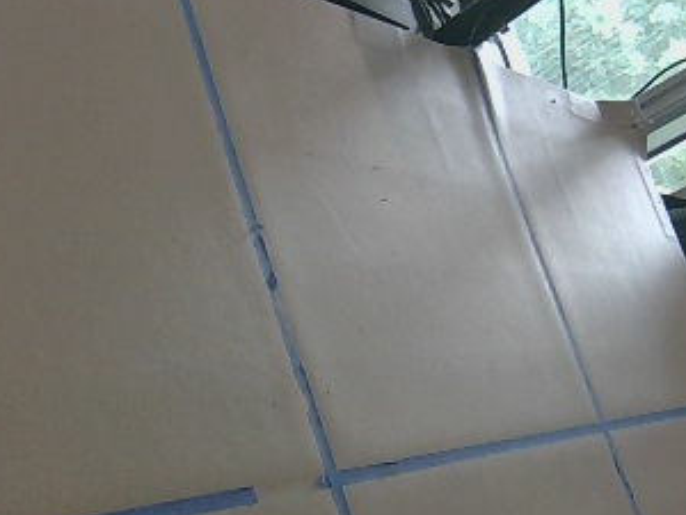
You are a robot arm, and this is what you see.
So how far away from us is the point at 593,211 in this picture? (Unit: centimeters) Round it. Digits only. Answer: 119
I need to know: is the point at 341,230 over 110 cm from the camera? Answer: no
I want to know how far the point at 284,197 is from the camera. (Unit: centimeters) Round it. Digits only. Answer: 75
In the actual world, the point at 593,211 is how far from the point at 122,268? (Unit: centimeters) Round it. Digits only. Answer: 71
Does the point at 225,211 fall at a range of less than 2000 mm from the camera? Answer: yes
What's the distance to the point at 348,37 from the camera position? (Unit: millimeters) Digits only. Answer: 928
